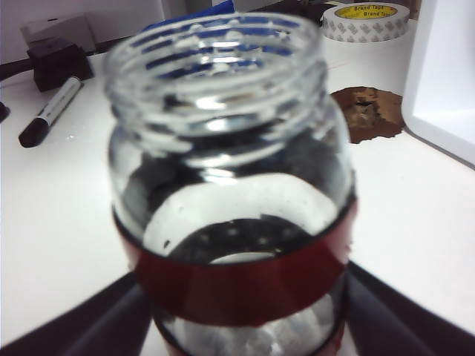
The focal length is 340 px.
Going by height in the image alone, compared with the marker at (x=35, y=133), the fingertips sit lower.
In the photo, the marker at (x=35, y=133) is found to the left of the gripper.
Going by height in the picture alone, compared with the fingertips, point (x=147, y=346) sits lower.
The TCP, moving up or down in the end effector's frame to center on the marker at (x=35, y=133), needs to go 0.044 metres down.
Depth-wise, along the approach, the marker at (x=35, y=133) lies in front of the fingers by 0.217 metres.
